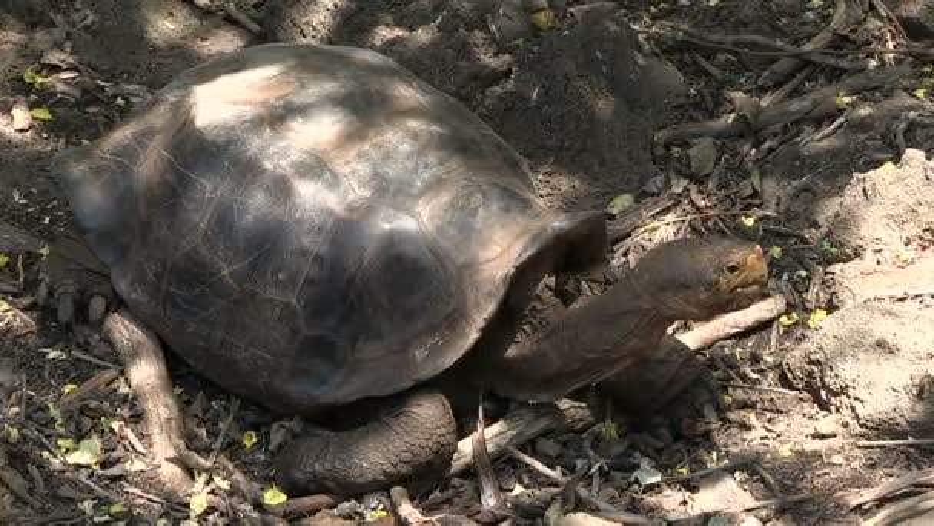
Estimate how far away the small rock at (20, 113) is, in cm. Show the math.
Opposite edges: (21, 99), (21, 131)
Actual span ≈ 16.2 cm
Apparent span = 131 - 99 = 32 px
Focal length ≈ 1210 px
Distance = focal length * actual span / apparent span = 1210 * 16.2 / 32 = 612.6 cm
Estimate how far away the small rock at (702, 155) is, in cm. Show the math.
Opposite edges: (702, 138), (702, 177)
Actual span ≈ 19.0 cm
Apparent span = 177 - 138 = 39 px
Distance = focal length * actual span / apparent span = 1210 * 19.0 / 39 = 589.5 cm
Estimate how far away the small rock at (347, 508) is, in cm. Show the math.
Opposite edges: (334, 513), (362, 506)
Actual span ≈ 10.9 cm
Apparent span = sqrt((362 - 334)^2 + (513 - 506)^2) = 29 px
Distance = focal length * actual span / apparent span = 1210 * 10.9 / 29 = 454.8 cm
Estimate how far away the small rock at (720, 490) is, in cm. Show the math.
Opposite edges: (693, 504), (757, 502)
Actual span ≈ 23.1 cm
Apparent span = sqrt((757 - 693)^2 + (504 - 502)^2) = 64 px
Distance = focal length * actual span / apparent span = 1210 * 23.1 / 64 = 436.7 cm
